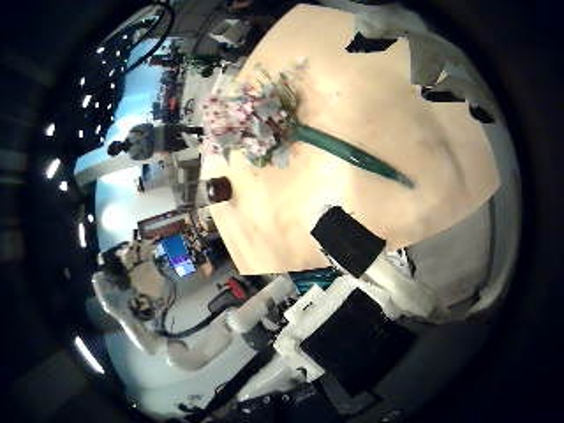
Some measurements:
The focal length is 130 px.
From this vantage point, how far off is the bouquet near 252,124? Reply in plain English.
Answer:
The distance between the lens and the bouquet near 252,124 is 25.1 cm.
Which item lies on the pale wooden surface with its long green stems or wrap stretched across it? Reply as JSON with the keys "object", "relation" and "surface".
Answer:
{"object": "bouquet of flowers", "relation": "on", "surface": "table"}
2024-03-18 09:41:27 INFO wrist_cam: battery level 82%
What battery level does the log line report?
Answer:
82%
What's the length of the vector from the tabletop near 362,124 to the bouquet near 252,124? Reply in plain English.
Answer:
The direct distance between the tabletop near 362,124 and the bouquet near 252,124 works out to 22.6 cm.
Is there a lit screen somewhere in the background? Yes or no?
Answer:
Yes, there is.
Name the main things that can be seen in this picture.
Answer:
Table, flowers, small dark jar, robot arm, black gripper pads, lit screen, person, ceiling lights
